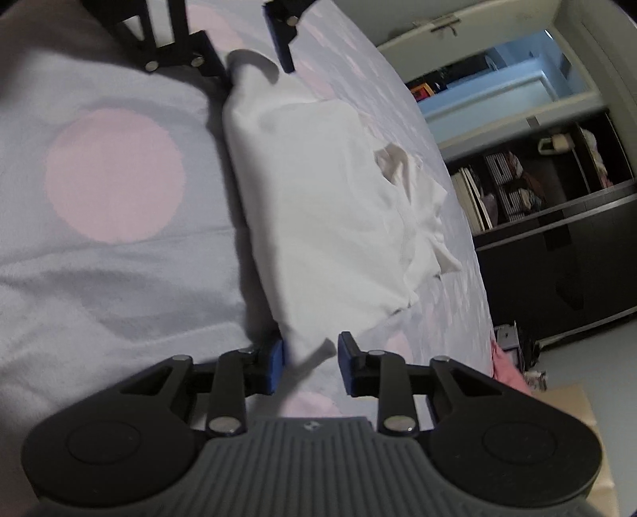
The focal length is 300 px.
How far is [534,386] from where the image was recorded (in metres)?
1.401

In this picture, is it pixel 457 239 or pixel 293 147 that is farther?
pixel 457 239

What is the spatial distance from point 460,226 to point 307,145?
3.300 ft

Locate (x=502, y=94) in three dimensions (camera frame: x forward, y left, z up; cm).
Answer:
(270.3, -231.8, 220.1)

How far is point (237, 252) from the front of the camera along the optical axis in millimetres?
139

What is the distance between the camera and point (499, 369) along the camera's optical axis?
101.5cm

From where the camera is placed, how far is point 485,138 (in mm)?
2045

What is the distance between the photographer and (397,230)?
24.2cm

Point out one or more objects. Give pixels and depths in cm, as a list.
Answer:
- dark wardrobe [557, 247]: 184.1 cm

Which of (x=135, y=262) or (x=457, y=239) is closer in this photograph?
(x=135, y=262)

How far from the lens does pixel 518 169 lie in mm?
2122

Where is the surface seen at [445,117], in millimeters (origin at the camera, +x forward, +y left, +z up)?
(3157, -1632, 1935)

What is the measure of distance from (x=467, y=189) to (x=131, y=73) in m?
2.697

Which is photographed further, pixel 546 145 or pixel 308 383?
pixel 546 145

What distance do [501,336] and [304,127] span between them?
200.1 centimetres

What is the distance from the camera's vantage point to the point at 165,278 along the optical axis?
10.5cm

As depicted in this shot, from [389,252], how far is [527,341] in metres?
2.306

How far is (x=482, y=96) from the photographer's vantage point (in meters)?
2.855
